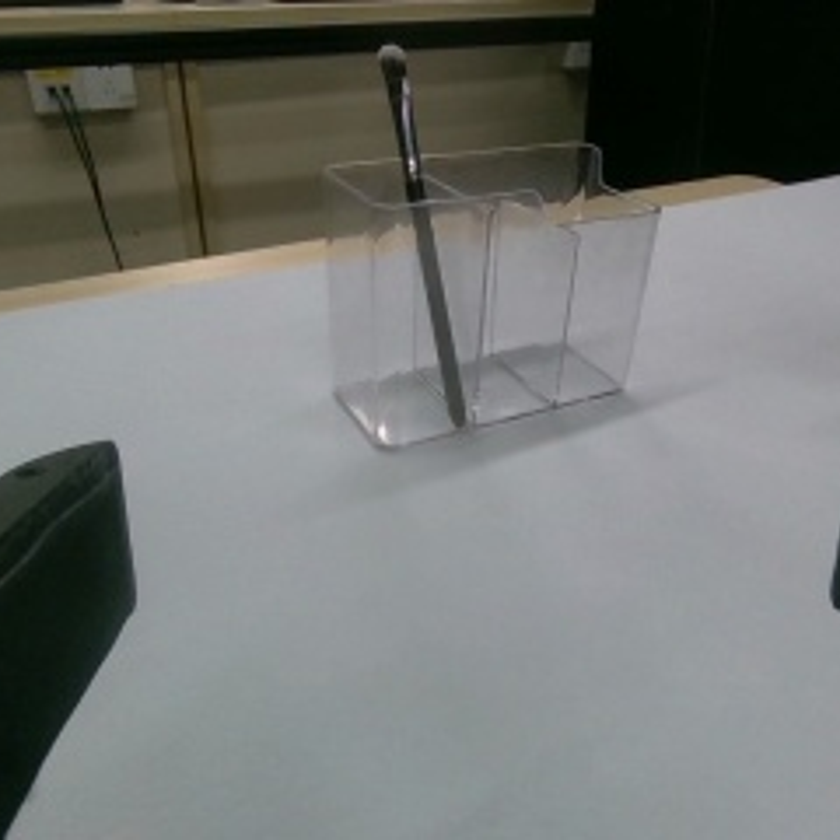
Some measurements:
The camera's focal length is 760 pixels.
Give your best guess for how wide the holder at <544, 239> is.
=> Approximately 0.131 metres
